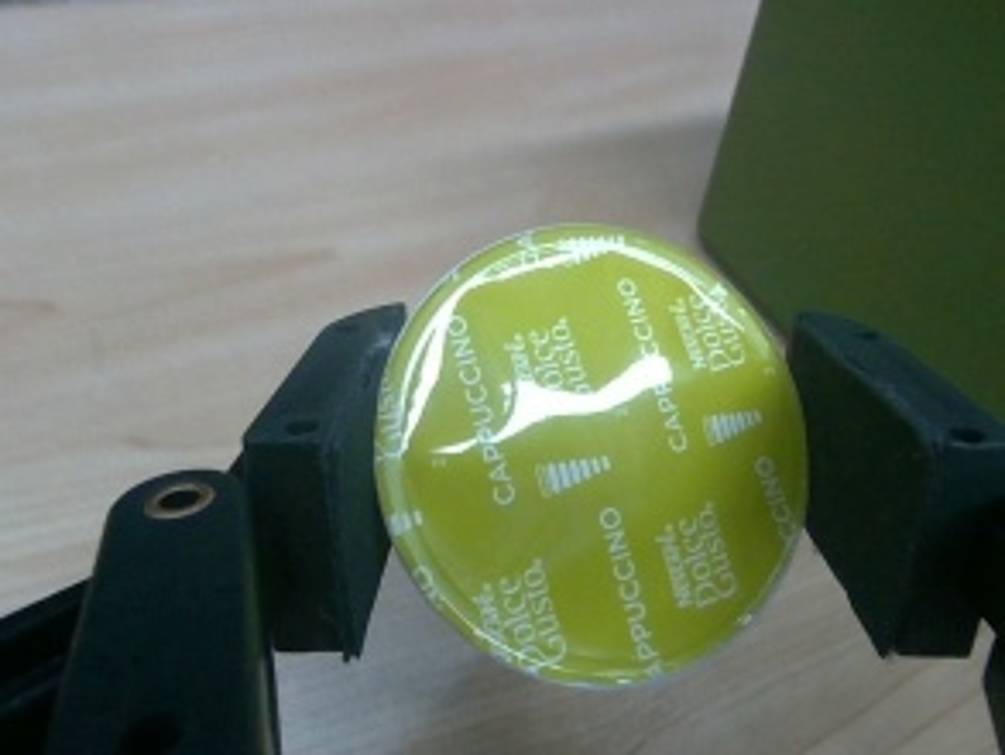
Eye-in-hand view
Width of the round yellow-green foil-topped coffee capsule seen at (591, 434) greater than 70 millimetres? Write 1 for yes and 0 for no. 0
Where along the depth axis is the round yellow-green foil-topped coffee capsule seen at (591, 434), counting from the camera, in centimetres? 8.8 centimetres
